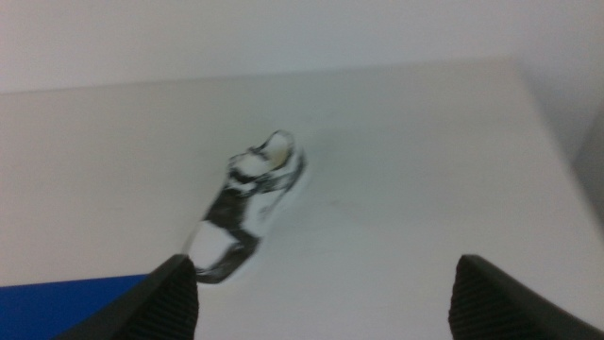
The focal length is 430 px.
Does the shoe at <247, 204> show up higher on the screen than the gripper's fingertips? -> Yes.
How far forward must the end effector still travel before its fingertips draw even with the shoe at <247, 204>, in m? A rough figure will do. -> 0.24 m.
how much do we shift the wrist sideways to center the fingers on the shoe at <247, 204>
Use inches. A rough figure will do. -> Left: 2 in.
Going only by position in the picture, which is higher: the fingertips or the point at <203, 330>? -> The fingertips.
